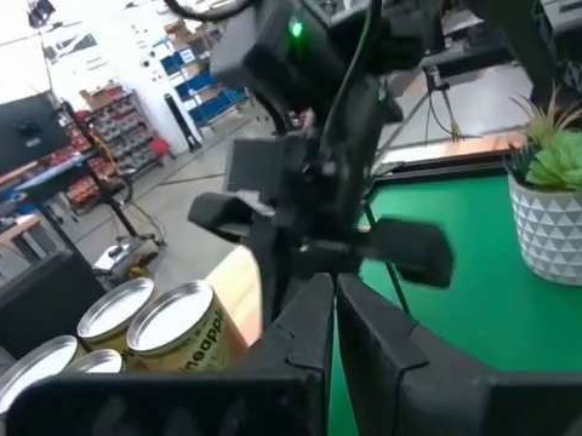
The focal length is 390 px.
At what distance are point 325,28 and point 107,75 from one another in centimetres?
597.9

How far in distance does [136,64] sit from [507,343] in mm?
6159

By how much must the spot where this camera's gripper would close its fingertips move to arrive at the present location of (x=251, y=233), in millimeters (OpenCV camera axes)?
(-39, -10, 162)

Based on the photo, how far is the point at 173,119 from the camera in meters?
5.964

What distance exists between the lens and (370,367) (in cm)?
7.1

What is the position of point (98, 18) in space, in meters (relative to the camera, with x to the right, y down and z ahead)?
(-2.547, -2.645, 5.239)

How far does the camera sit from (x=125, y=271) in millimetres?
3259

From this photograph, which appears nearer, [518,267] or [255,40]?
[255,40]

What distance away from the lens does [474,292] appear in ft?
1.657

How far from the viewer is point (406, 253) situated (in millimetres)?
210

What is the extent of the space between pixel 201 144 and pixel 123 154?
1153 millimetres

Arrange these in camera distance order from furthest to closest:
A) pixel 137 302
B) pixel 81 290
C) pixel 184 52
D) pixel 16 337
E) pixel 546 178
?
1. pixel 184 52
2. pixel 81 290
3. pixel 16 337
4. pixel 546 178
5. pixel 137 302

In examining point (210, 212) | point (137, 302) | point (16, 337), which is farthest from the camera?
point (16, 337)

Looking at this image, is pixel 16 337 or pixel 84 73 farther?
pixel 84 73

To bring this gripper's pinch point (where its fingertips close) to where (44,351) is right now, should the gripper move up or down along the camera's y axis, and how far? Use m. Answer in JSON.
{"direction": "down", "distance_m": 0.086}

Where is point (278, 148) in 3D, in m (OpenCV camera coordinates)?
(-0.007, -0.036, 0.207)

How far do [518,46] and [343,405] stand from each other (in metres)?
0.490

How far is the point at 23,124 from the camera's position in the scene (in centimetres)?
275.2

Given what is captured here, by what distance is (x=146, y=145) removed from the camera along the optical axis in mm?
5753

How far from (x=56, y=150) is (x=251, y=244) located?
3.208m

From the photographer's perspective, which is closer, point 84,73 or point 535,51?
point 535,51

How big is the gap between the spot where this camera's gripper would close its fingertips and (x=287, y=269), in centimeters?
15.1

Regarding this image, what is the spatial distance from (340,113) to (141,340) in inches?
8.10

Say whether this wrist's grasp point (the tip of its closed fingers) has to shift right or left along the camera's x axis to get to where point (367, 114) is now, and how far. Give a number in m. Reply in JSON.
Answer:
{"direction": "right", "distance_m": 0.041}

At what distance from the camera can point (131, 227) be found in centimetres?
360.3

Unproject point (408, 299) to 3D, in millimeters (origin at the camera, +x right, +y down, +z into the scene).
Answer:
(163, 114, 543)

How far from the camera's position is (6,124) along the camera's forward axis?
8.736ft
